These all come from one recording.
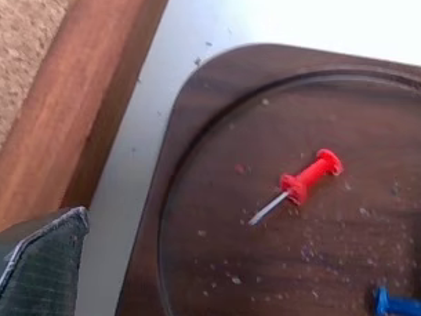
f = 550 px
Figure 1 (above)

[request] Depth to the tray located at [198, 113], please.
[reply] 0.125 m or so.
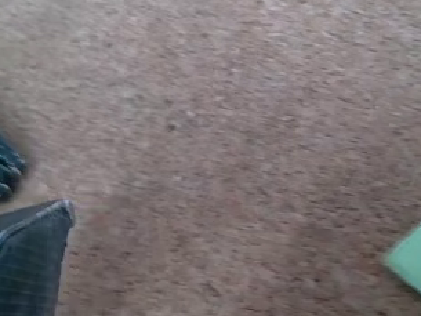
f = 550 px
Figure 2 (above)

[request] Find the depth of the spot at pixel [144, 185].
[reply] 0.132 m, roughly.
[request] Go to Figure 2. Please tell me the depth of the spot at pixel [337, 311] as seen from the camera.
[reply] Roughly 0.103 m from the viewpoint.
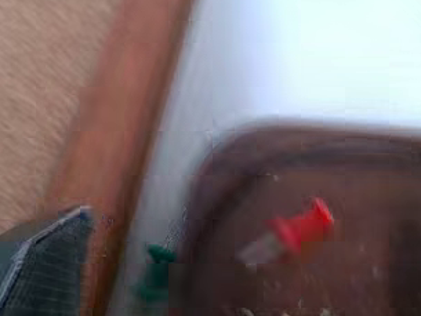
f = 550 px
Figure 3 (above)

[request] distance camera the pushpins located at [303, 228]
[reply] About 0.122 m from the camera.
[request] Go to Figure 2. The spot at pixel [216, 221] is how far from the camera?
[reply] Somewhere near 0.121 m.
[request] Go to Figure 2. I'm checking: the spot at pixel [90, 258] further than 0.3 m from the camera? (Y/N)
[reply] N.
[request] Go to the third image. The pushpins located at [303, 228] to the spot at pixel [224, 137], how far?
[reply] About 0.036 m apart.
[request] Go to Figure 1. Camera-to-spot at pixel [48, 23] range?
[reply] The camera is 0.141 m from the spot at pixel [48, 23].
